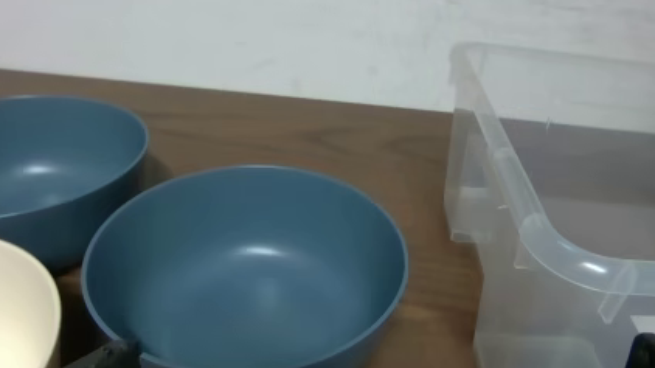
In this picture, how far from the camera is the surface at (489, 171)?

25.0 centimeters

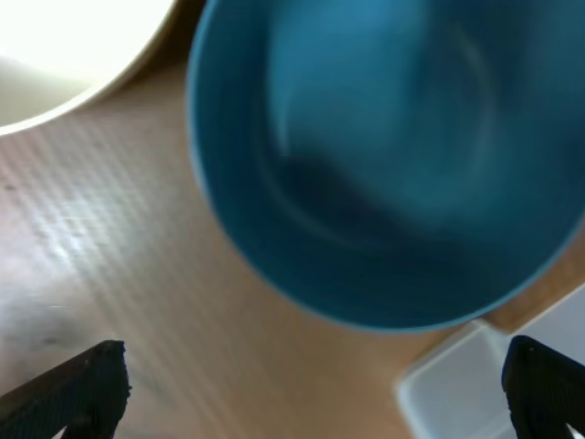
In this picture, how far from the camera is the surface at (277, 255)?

16.9 centimeters

